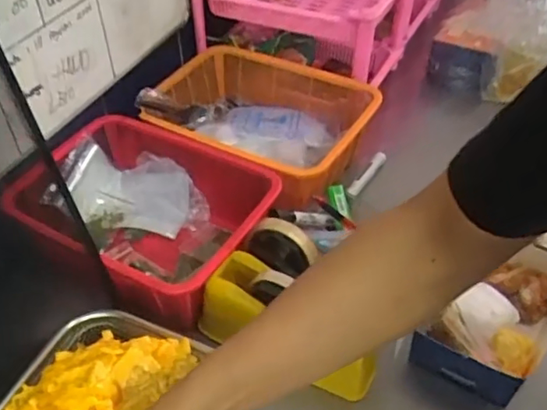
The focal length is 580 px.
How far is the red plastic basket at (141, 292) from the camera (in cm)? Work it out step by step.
Edges: (3, 190), (200, 315)
Real size across the line of sight ≈ 29.8 cm
Size in pixels = √((200 − 3)² + (315 − 190)²) = 233 px
Depth = focal length × real size / size in pixels = 580 × 29.8 / 233 = 74.2 cm
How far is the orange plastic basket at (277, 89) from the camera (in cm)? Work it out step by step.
Edges: (178, 68), (343, 174)
Real size across the line of sight ≈ 28.2 cm
Size in pixels = √((343 − 178)² + (174 − 68)²) = 196 px
Depth = focal length × real size / size in pixels = 580 × 28.2 / 196 = 83.4 cm
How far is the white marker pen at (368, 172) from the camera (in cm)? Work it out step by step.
Edges: (385, 153), (348, 197)
Real size across the line of sight ≈ 8.1 cm
Size in pixels = √((385 − 348)² + (197 − 153)²) = 57 px
Depth = focal length × real size / size in pixels = 580 × 8.1 / 57 = 82.4 cm
